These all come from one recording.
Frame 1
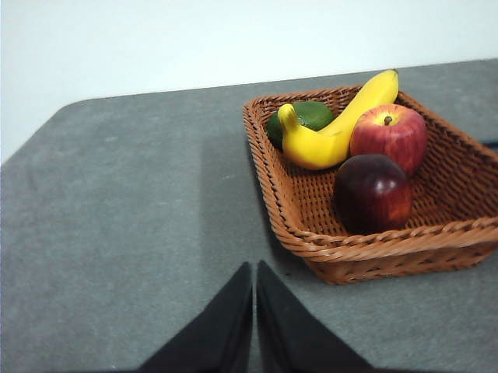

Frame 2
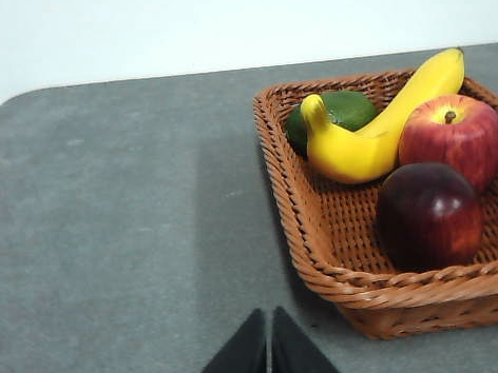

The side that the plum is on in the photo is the right.
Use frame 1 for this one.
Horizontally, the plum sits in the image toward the right.
